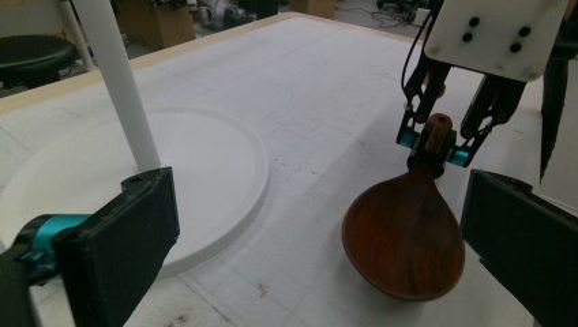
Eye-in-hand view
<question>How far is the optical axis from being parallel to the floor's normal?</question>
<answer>~51°.</answer>
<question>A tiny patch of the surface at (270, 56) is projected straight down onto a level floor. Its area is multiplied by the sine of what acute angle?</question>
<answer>~90°.</answer>
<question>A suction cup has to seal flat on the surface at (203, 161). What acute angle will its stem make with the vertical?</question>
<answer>~0°.</answer>
